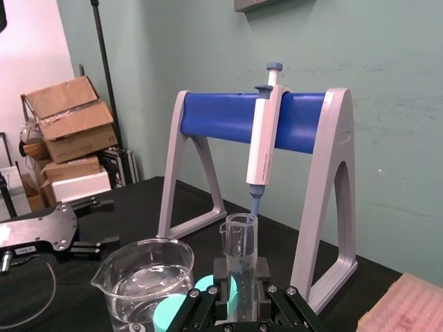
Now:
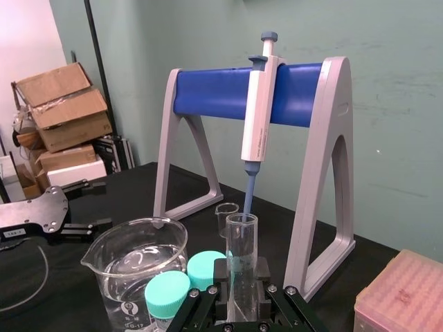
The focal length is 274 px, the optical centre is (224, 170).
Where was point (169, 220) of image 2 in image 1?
[176, 241]
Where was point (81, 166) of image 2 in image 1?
[85, 177]
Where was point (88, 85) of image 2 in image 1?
[95, 98]
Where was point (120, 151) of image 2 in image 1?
[124, 164]
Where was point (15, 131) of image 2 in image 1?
[22, 141]
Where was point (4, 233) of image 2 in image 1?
[15, 250]
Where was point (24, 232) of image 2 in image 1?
[34, 249]
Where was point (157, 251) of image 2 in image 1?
[164, 270]
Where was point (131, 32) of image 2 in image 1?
[139, 48]
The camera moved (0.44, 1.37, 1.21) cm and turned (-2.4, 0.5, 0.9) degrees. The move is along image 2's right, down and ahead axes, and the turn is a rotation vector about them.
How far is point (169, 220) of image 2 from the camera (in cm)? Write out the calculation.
Same point in image 1: (176, 241)
Lens distortion: small
With the camera's turn undone = (176, 241) rotated by (2.4, -0.5, -0.9) degrees = (175, 230)
Parallax in y = 230 − 220 = 10 px
Pixels from centre = 230 − 170 = 60 px
Depth = (focal length × move down − pixels from centre × move ahead) ÷ parallax = (274 × 1.37 − 60 × 1.21) ÷ 10 = (375.38 − 72.6) ÷ 10 = 302.78 ÷ 10 = 30.3 cm
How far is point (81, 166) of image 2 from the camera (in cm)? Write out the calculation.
Same point in image 1: (85, 177)
Lens distortion: small
With the camera's turn undone = (85, 177) rotated by (2.4, -0.5, -0.9) degrees = (82, 168)
Parallax in y = 168 − 166 = 2 px, too small to triangulate
Estimated depth ≈ 164.4 cm
